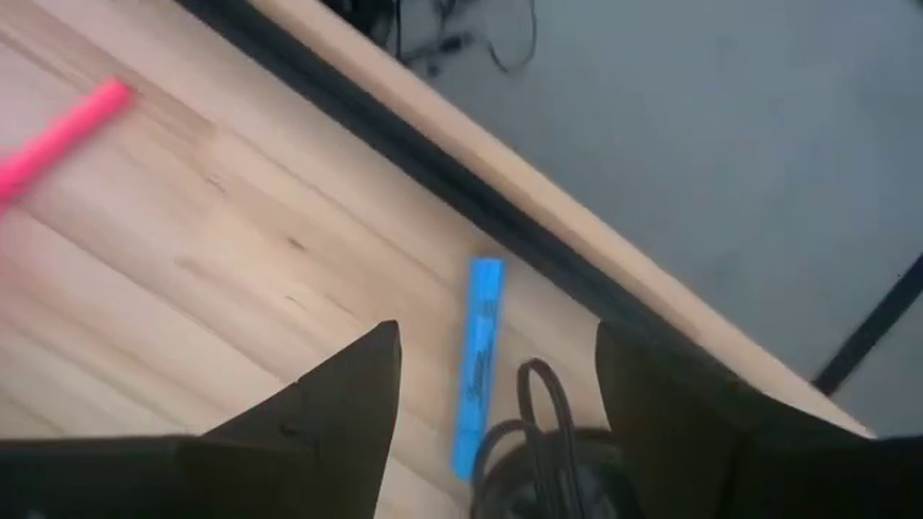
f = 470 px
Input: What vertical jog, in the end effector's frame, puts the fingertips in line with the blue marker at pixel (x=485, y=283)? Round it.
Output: 4 centimetres down
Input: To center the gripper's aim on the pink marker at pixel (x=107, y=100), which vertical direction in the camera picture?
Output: up
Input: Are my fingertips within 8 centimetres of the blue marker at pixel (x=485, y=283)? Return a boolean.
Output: false
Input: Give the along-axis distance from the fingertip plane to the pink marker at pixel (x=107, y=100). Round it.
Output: 15 centimetres
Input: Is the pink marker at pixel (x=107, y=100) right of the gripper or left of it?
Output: left
